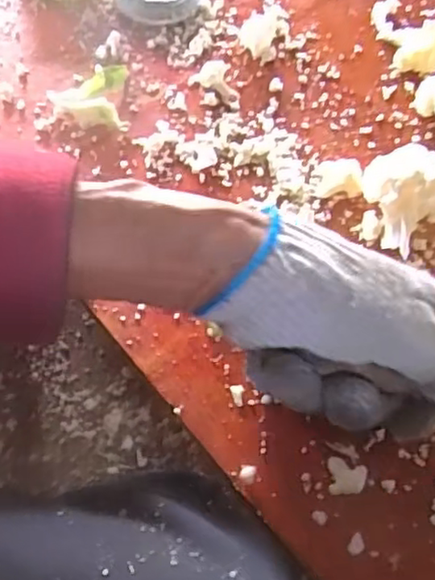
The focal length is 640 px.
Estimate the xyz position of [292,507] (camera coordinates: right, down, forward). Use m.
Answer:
(0.037, 0.110, 0.316)

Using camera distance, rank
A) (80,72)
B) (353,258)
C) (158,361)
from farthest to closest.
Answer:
1. (80,72)
2. (158,361)
3. (353,258)

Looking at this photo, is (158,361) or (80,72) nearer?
(158,361)

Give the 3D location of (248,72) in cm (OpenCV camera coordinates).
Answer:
(1.6, -13.3, 44.7)

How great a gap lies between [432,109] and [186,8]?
0.563 feet

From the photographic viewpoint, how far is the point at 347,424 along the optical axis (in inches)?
12.27

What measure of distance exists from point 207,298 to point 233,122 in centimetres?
17.3

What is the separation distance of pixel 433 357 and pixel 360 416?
0.041 metres

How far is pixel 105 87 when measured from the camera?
0.427 m

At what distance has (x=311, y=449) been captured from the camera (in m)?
0.329

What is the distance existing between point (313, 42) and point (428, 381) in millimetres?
262

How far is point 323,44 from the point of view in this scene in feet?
1.526

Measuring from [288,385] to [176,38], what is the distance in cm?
26.8

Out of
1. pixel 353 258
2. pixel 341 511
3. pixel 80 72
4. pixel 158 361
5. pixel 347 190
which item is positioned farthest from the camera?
pixel 80 72

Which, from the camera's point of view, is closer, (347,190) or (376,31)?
(347,190)

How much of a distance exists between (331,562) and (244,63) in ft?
1.024

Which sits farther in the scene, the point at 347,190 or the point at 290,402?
the point at 347,190

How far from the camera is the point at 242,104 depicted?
0.441 metres

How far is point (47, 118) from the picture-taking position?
1.375 ft

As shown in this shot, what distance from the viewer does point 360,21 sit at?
1.566 ft

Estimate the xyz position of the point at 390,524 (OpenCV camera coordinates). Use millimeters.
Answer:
(85, 117, 316)

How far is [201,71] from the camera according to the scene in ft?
1.452

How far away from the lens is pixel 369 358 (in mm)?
293
